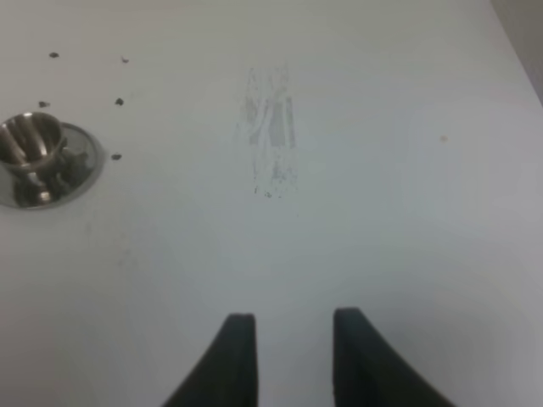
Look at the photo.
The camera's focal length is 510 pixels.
Of the surface at 344,231 and the surface at 472,359, which sits deeper in the scene?
Answer: The surface at 344,231.
How far into the scene is the surface at 95,53, counting from the camera?
Answer: 544 millimeters.
So how far away from us is the surface at 81,281 in this picture?
Answer: 386 millimeters.
How far away does the surface at 305,272 sit from the point where this was shot?
Answer: 388 millimeters.
distance camera the surface at 228,296
Answer: 377 millimeters.
distance from camera to the surface at 103,30?
Answer: 569 millimeters.
